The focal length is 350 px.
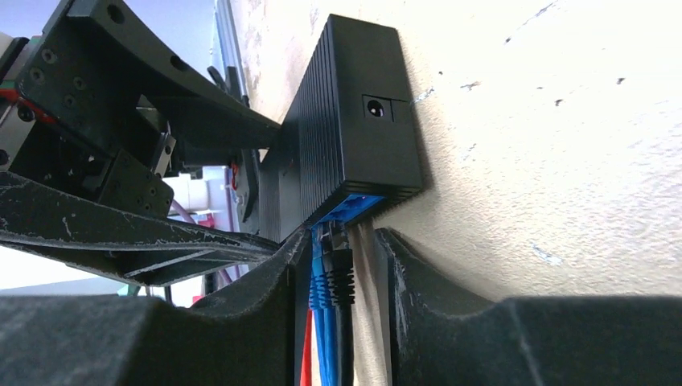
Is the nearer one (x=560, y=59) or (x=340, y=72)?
(x=560, y=59)

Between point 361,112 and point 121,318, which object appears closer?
point 121,318

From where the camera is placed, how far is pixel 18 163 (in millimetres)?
141

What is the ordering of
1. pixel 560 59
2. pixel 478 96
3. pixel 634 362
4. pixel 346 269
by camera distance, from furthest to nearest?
pixel 346 269 > pixel 478 96 > pixel 560 59 > pixel 634 362

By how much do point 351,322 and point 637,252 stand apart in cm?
10.6

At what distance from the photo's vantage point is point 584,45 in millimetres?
75

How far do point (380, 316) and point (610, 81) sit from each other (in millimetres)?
125

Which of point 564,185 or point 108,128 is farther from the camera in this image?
point 108,128

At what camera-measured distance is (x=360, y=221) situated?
16.3 cm

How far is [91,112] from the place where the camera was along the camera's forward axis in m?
0.159

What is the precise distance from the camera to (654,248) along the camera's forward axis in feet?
0.216

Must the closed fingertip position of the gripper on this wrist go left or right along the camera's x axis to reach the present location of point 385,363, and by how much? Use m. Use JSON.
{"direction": "right", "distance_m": 0.019}

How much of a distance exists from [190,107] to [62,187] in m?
0.071

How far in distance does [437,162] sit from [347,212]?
41 mm

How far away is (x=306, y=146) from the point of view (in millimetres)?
151

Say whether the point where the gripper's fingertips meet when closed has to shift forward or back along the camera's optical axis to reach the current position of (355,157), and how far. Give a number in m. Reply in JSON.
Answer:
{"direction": "back", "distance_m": 0.034}

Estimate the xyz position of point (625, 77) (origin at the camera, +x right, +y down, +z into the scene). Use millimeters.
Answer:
(55, -24, 68)

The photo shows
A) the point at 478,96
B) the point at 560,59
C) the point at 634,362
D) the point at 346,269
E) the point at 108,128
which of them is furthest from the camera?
the point at 108,128

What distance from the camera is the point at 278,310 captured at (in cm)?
8.5

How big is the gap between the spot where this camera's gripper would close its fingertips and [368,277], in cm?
2.5

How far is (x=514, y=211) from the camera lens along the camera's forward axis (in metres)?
0.093

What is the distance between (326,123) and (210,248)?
8.5cm

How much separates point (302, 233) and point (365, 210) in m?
0.026

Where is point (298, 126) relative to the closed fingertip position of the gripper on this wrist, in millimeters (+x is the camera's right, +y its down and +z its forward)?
(-21, -59, 13)

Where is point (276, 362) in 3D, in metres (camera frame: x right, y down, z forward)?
(-0.017, 0.038, 0.081)

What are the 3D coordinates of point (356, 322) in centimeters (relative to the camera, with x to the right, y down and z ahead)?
(0.5, 6.4, 18.0)

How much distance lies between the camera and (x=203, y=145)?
22.3 centimetres
